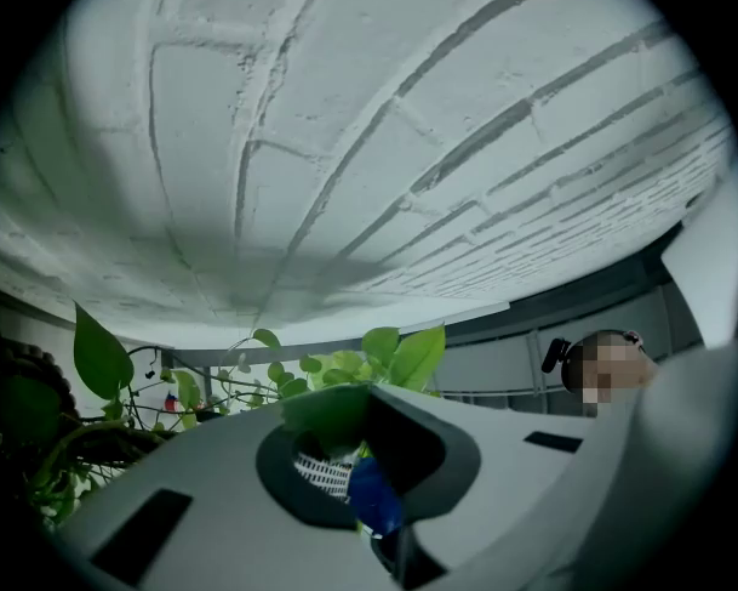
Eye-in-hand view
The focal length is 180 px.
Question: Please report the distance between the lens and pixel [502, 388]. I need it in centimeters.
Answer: Pixel [502, 388] sits about 169 cm away.

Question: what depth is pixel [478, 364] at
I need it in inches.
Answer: Estimated at 78 in.

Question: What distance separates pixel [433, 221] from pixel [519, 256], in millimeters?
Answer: I'd say 343 mm.

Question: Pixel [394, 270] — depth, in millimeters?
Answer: It's 333 mm away.

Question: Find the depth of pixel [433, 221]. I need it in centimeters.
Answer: Estimated at 20 cm.

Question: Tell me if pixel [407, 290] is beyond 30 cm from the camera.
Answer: Yes.

